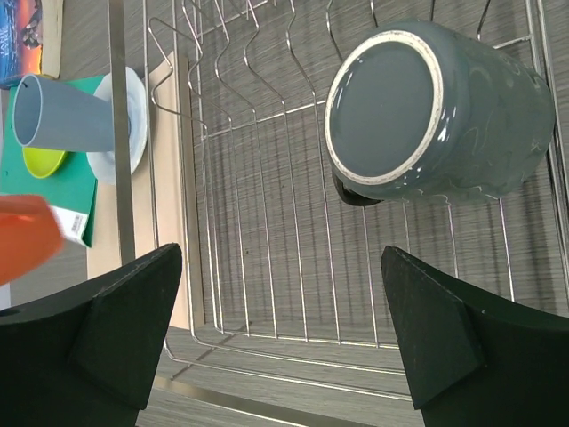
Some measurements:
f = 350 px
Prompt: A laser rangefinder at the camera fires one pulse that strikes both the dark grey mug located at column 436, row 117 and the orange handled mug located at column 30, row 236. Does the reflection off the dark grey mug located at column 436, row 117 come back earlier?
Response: yes

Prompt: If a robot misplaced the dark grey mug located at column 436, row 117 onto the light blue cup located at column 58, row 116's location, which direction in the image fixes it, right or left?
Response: right

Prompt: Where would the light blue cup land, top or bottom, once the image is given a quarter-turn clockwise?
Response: top

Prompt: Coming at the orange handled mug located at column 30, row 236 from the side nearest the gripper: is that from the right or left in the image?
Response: right

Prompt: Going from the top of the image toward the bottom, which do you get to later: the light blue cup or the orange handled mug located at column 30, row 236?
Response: the orange handled mug

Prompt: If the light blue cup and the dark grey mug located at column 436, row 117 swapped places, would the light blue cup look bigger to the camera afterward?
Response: yes

